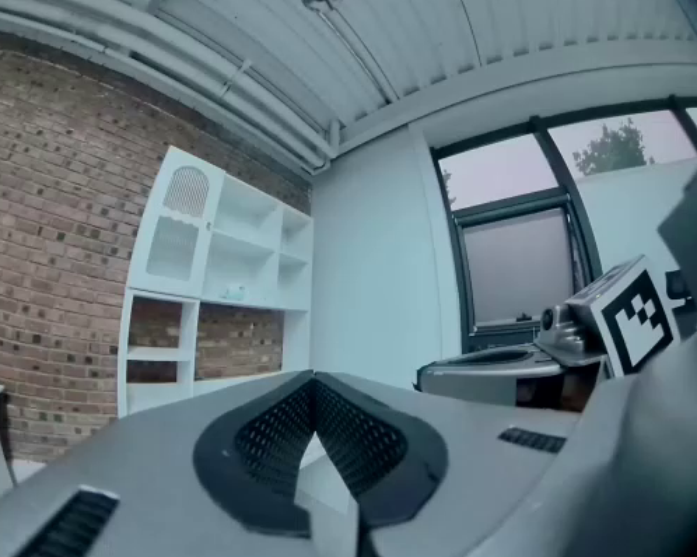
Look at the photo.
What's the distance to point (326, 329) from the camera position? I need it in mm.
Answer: 1545 millimetres
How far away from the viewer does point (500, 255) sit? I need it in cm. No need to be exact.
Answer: 131 centimetres
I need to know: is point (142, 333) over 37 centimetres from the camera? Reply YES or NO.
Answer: YES
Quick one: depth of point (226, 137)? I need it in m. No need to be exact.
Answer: 1.16 metres
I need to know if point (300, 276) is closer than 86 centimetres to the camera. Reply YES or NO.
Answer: NO
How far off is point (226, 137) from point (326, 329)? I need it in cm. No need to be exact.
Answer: 160 centimetres
